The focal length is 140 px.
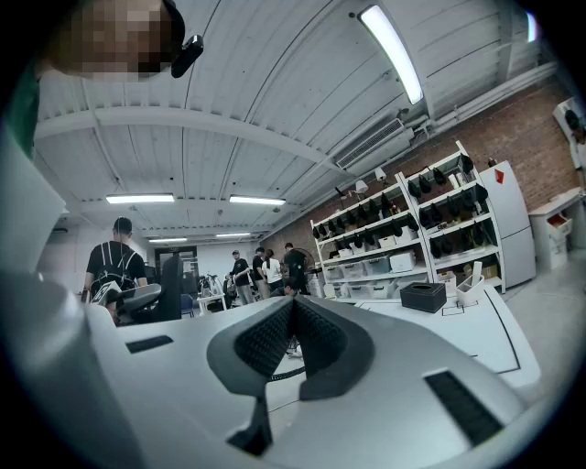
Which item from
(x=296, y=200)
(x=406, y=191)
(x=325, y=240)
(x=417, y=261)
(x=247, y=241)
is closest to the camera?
(x=406, y=191)

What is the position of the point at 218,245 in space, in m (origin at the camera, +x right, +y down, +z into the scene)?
(-3.350, 0.730, 5.591)

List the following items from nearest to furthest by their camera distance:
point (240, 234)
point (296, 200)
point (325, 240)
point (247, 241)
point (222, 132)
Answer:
point (222, 132)
point (325, 240)
point (296, 200)
point (240, 234)
point (247, 241)

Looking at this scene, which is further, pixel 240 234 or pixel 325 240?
pixel 240 234

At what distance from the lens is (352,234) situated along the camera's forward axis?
2.545 m

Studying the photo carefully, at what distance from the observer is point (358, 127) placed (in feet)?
6.282

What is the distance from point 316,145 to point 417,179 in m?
1.758

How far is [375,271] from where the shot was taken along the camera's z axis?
2.225 m

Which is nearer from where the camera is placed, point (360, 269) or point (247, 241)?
point (360, 269)

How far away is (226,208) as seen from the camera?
370.4 centimetres

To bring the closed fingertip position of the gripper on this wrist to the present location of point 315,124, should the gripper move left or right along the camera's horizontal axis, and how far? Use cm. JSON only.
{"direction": "right", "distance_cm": 32.3}

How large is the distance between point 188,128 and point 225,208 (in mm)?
2561

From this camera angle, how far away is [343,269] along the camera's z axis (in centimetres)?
267.7

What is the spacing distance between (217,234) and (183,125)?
14.230 ft

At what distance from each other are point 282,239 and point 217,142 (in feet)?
14.646

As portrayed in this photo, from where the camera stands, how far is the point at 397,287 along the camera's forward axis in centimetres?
186.6

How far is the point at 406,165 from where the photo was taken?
84.77 inches

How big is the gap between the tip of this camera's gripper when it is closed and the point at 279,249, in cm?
594.1

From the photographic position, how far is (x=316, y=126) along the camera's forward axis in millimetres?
1851

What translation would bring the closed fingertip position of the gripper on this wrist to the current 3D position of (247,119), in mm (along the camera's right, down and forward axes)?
(-616, -1510, 1387)

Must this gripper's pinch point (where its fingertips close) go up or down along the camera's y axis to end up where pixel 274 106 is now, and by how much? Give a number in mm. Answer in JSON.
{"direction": "up", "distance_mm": 1616}

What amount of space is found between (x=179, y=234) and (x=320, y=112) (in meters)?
5.483

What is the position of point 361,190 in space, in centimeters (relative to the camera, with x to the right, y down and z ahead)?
(124.8, -73.7, 239.2)

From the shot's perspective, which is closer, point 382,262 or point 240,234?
point 382,262

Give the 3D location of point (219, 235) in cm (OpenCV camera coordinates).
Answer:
(-295.0, 25.6, 500.8)

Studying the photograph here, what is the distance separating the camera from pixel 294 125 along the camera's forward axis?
5.831 feet

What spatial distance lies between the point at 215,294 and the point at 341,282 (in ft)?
9.670
